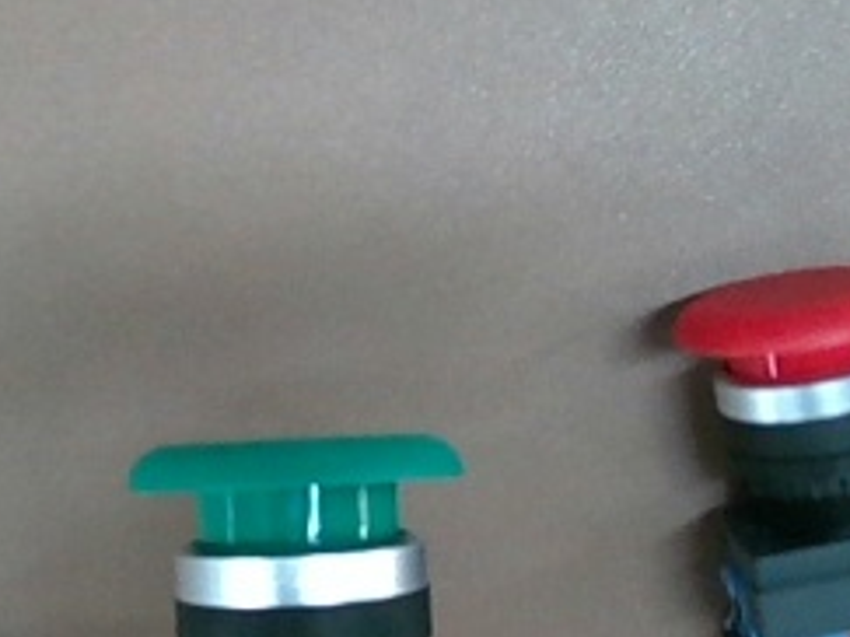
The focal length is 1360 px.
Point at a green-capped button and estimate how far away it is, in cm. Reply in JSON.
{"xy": [288, 491], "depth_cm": 14.7}
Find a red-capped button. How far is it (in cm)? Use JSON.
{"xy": [806, 323], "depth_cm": 20.1}
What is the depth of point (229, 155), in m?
0.228
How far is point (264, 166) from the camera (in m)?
0.229
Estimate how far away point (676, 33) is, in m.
0.223
